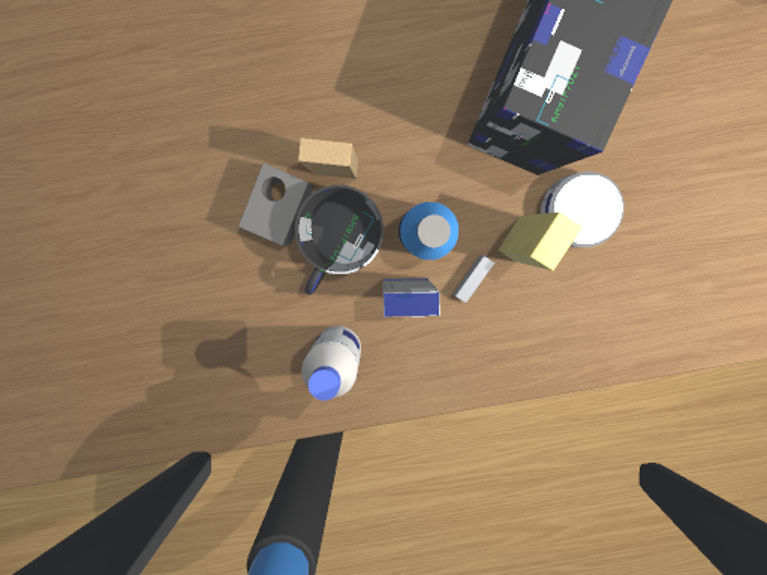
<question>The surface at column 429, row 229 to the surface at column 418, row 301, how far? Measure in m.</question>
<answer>0.069</answer>
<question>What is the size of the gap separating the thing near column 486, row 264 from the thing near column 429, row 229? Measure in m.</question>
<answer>0.046</answer>
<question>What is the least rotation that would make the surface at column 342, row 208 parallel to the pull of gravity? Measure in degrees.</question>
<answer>90</answer>
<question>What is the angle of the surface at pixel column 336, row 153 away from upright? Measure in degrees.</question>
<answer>90</answer>
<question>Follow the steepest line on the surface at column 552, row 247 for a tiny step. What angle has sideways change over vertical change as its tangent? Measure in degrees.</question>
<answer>90</answer>
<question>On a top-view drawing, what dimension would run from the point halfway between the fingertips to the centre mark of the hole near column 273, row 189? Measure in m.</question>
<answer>0.167</answer>
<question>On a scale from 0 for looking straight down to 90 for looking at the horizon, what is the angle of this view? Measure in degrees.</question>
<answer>7</answer>
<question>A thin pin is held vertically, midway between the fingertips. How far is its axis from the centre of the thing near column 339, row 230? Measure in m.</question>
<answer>0.082</answer>
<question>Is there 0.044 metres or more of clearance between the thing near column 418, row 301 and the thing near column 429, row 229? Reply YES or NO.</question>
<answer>NO</answer>
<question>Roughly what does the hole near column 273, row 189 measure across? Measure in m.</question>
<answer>0.026</answer>
